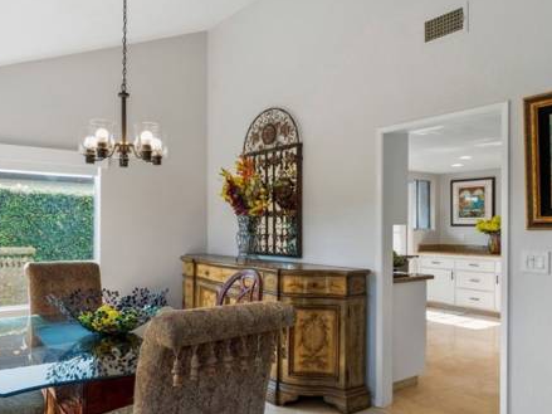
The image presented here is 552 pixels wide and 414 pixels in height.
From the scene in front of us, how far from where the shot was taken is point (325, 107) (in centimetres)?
401

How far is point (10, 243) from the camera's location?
398cm

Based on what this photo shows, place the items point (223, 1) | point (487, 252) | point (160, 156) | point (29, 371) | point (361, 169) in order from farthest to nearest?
point (487, 252)
point (223, 1)
point (361, 169)
point (160, 156)
point (29, 371)

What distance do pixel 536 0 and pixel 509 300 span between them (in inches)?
67.3

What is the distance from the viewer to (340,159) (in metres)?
3.88

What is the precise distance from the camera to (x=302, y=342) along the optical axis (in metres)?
3.47

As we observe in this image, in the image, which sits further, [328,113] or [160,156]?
[328,113]

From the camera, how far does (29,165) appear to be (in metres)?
4.06

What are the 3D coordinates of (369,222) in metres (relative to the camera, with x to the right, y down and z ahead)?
(0.69, 0.12, 3.63)

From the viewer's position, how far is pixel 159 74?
4933mm

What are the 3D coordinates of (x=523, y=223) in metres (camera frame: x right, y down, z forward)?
(1.41, 0.10, 2.85)

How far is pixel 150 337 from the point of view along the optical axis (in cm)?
130

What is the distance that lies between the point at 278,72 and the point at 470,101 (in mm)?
1907

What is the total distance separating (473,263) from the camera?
7.27 meters

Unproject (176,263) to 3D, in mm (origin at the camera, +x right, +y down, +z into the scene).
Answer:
(-1112, 629, 4969)

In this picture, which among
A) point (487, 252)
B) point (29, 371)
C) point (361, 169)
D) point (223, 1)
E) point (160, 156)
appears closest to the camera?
point (29, 371)

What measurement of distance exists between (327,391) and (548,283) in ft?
5.34

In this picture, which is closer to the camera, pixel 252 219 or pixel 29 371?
pixel 29 371

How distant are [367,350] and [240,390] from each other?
223 centimetres

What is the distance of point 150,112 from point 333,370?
319 cm

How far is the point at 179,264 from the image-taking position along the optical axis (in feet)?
16.4

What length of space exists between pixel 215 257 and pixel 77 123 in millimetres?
1883
